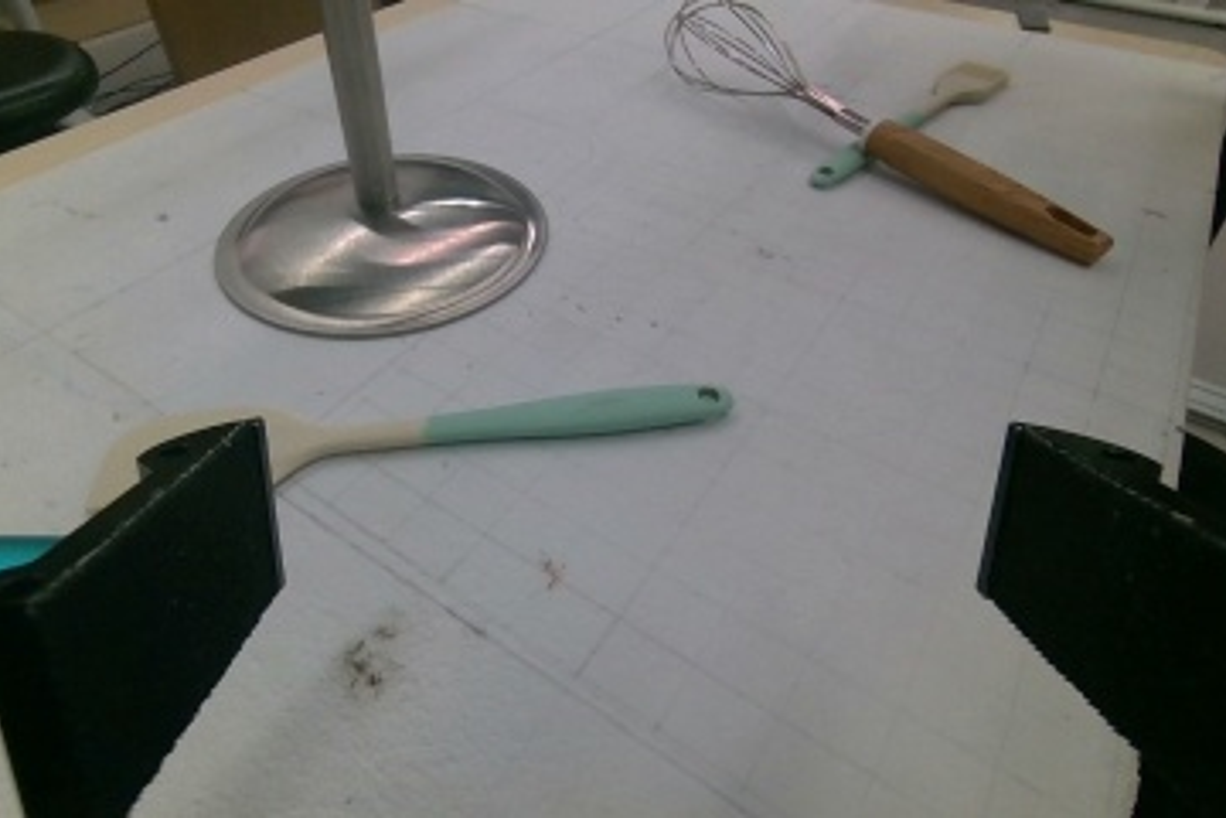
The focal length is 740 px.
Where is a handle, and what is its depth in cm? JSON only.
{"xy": [989, 195], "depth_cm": 33.9}
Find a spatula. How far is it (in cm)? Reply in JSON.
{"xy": [641, 407], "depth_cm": 25.3}
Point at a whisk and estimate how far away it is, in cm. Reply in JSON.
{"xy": [727, 56], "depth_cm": 49.2}
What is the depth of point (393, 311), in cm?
29.5
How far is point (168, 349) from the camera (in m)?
0.283
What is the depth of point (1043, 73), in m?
0.477
